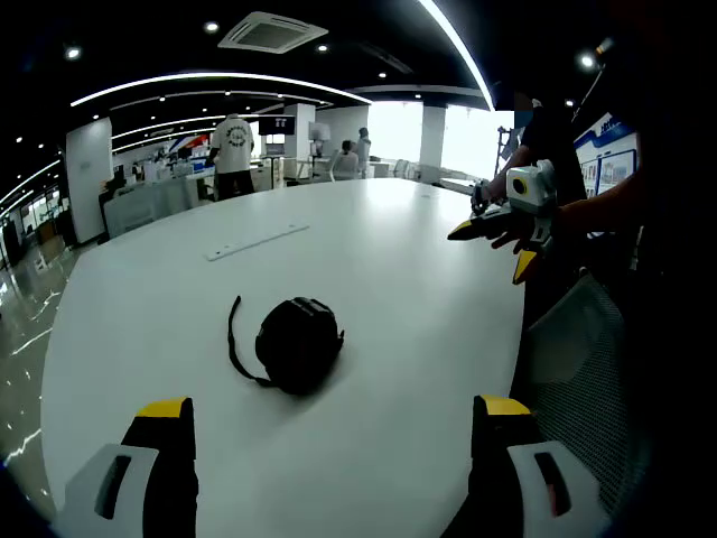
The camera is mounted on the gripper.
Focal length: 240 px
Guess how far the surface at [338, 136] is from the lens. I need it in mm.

5979 mm from the camera.

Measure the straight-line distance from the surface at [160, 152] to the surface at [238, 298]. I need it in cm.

Around 648.0 cm, point to point.

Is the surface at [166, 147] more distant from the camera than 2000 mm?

yes

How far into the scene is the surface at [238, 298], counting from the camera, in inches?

13.6 in from the camera.

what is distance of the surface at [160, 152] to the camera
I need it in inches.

It's roughly 152.0 in from the lens.

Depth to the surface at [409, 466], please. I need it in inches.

The depth is 6.4 in.

